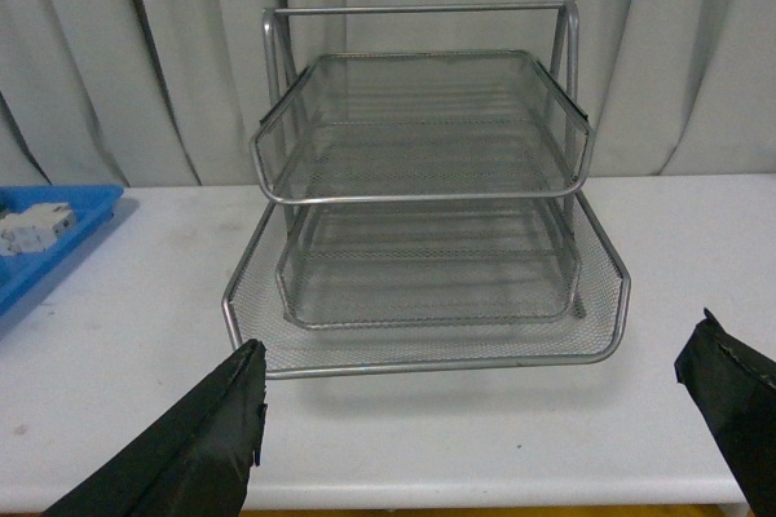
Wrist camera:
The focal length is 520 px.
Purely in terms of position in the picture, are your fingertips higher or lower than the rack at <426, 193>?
lower
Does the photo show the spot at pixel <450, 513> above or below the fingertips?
below
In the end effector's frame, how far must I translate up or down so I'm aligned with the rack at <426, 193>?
down 10.3 cm
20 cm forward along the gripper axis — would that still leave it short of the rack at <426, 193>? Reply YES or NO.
YES
